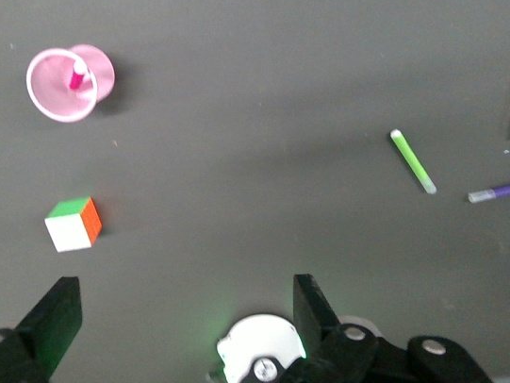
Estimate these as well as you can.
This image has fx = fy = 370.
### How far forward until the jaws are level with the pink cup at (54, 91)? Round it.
0.36 m

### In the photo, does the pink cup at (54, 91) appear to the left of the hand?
Yes

